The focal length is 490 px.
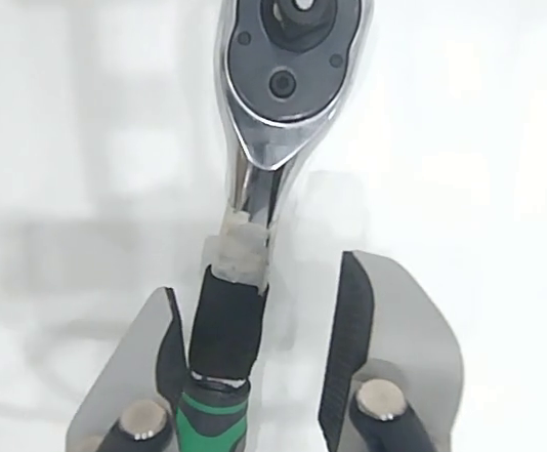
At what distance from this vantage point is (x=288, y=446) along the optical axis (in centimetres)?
17.8

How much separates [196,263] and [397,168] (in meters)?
0.07

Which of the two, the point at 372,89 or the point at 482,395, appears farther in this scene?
the point at 482,395

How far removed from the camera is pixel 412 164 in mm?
140

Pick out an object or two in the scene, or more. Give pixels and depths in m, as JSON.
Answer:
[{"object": "steel ratchet wrench", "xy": [253, 185], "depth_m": 0.122}]

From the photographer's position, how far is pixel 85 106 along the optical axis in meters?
0.13

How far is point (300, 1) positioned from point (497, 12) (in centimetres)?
5.5

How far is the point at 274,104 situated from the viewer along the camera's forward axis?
4.40 inches

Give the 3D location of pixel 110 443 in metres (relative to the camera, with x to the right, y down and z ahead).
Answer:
(-0.028, 0.037, 0.081)

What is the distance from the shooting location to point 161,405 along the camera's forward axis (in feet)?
0.28

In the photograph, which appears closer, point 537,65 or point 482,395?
point 537,65

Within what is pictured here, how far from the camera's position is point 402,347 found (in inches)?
3.65

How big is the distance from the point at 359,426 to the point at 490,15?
105 millimetres

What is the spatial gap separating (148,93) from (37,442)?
134 mm

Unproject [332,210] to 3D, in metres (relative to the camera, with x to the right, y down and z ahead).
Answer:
(0.017, -0.002, 0.145)

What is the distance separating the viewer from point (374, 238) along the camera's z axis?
0.486 feet

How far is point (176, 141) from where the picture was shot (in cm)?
13.7
